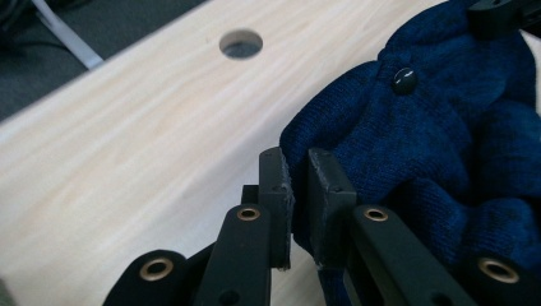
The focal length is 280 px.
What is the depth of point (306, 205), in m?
0.10
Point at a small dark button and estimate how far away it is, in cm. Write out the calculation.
Position in the image: (405, 79)
Opposite edges: (404, 68), (404, 94)
Apparent size = 94 - 68 = 26 px
Actual size: about 1.0 cm
Distance = focal length * actual size / apparent size = 280 * 1.0 / 26 = 10.8 cm
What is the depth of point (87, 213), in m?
0.23
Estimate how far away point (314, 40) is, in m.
0.32
